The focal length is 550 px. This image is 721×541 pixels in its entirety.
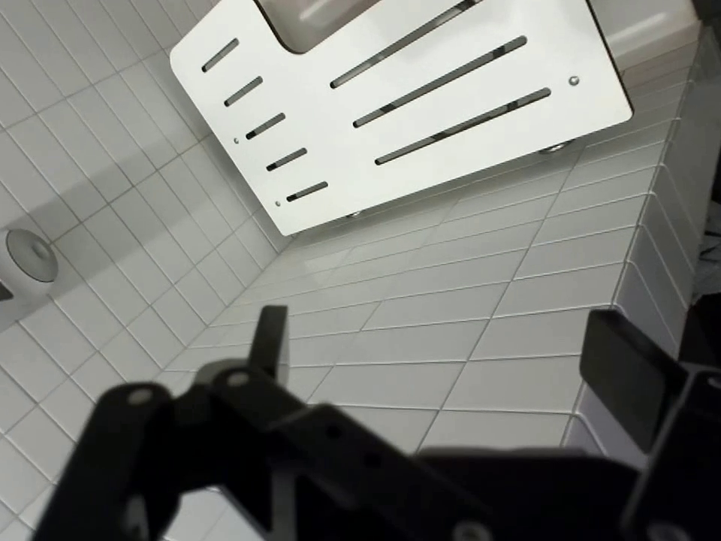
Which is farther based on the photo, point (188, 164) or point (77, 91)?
point (188, 164)

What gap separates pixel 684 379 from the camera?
0.126 m

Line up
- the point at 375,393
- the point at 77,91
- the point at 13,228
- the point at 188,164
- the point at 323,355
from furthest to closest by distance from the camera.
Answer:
the point at 188,164
the point at 77,91
the point at 13,228
the point at 323,355
the point at 375,393

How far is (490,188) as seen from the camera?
3.444ft

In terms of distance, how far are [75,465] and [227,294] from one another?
1388mm

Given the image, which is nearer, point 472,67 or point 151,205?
point 472,67

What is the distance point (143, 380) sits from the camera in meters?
1.233

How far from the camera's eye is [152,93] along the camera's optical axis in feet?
4.737

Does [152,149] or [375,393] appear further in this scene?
[152,149]

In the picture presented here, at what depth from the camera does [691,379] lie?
122mm

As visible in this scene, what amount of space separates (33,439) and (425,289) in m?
0.825

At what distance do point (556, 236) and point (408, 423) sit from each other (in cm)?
34.1

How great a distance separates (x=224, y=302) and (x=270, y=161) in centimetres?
38.8

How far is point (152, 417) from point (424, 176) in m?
1.049

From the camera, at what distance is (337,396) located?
733 mm

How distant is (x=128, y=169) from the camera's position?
134.7 centimetres

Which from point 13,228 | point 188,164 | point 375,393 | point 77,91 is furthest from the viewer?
point 188,164

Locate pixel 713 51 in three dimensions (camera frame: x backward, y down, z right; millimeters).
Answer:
(-1132, -438, 705)

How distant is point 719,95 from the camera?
108.4 cm

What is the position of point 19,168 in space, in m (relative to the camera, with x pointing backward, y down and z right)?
(-1.169, -0.222, -0.743)

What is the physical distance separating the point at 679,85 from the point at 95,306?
1.228 meters

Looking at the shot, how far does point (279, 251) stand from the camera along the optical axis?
62.21 inches

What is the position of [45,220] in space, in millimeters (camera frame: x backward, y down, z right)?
(-1182, -110, -692)
